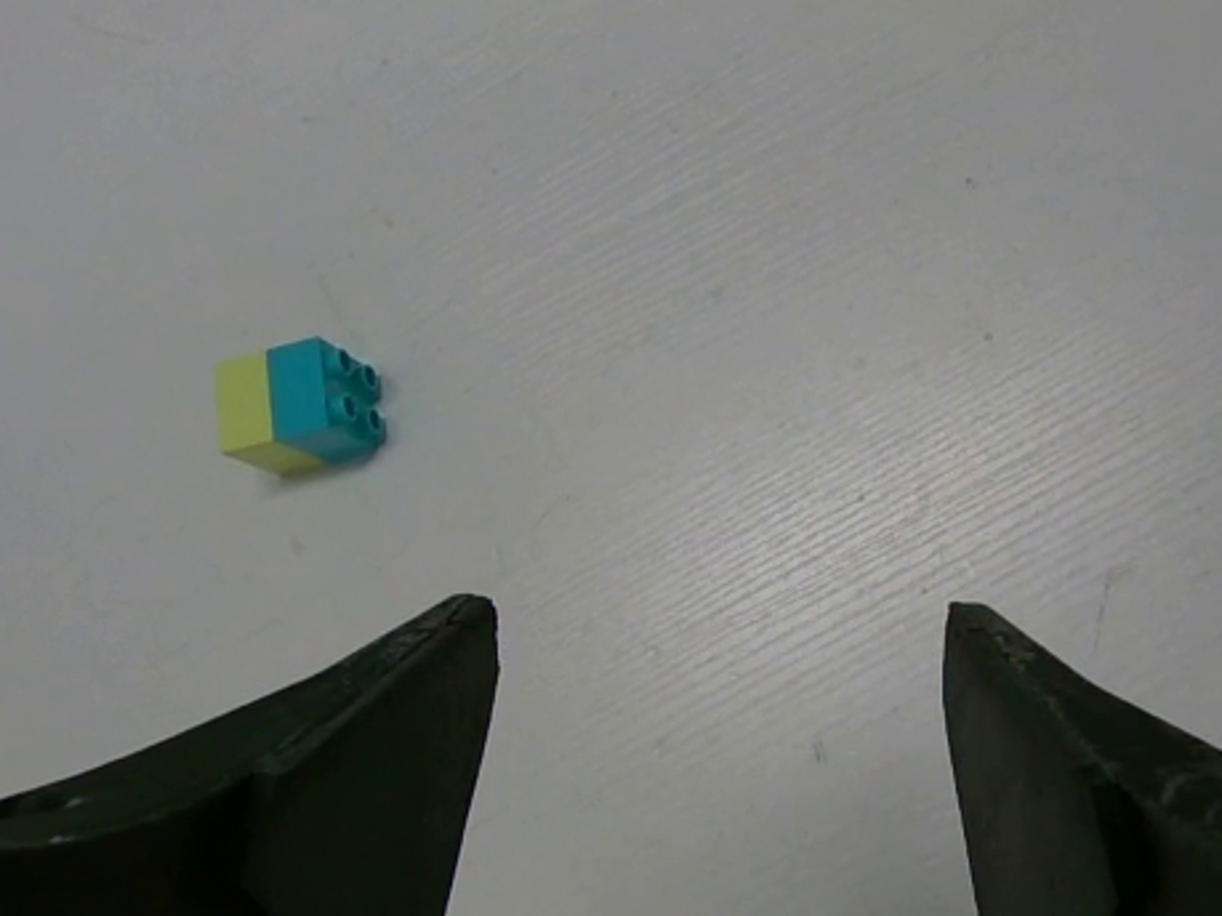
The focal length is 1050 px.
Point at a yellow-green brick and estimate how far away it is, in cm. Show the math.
Location: (243, 379)
Edges: (224, 364), (280, 473)
Span in the image = sqrt((280 - 224)**2 + (473 - 364)**2) = 123 px
Physical span ~ 4.0 cm
Distance = focal length * physical span / span in the image = 1050 * 4.0 / 123 = 34.1 cm
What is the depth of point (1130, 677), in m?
0.301
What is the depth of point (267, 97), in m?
0.401
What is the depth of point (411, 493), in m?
0.355
